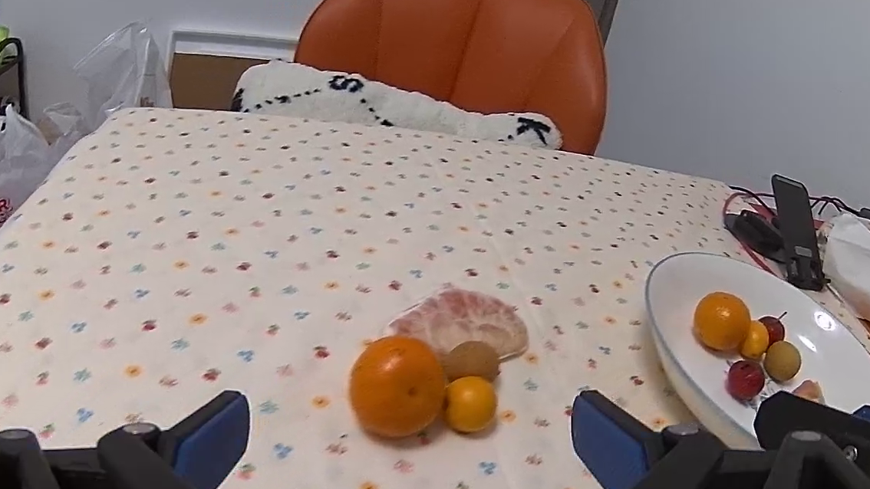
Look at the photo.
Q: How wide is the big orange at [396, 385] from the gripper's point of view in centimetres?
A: 4.0 cm
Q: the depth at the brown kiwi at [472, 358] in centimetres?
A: 26.6 cm
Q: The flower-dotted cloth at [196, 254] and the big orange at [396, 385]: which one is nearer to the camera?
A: the big orange
